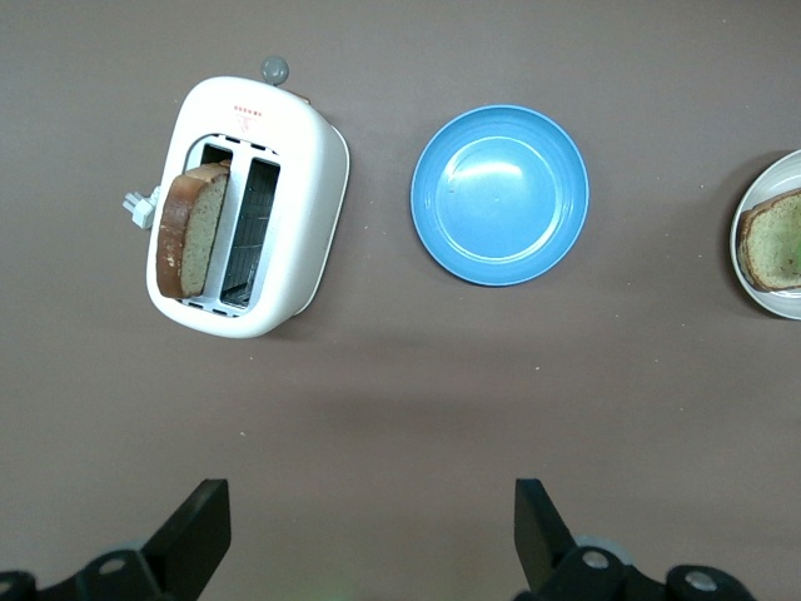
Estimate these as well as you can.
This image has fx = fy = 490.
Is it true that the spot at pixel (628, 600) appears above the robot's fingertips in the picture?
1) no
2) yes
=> 1) no
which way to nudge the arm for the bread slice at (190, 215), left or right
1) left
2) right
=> 1) left
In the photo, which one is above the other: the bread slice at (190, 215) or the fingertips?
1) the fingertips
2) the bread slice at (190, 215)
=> 2) the bread slice at (190, 215)
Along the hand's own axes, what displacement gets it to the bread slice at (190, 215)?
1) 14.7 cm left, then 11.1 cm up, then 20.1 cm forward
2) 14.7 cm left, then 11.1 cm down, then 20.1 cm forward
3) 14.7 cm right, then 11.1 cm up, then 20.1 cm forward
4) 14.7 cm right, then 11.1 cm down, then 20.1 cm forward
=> 1) 14.7 cm left, then 11.1 cm up, then 20.1 cm forward
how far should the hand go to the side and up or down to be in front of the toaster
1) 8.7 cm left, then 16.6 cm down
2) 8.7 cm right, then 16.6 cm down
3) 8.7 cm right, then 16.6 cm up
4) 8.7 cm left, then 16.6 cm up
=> 4) 8.7 cm left, then 16.6 cm up
